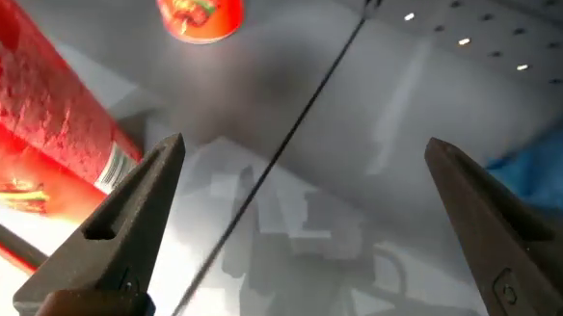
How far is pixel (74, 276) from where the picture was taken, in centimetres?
Its depth is about 6.5 cm.

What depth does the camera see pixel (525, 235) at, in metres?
About 0.080 m.

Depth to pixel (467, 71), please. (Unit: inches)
I'd say 10.5 in.

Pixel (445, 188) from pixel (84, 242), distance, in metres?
~0.106 m

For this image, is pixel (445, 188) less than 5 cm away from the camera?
nope

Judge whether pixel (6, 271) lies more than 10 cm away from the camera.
yep

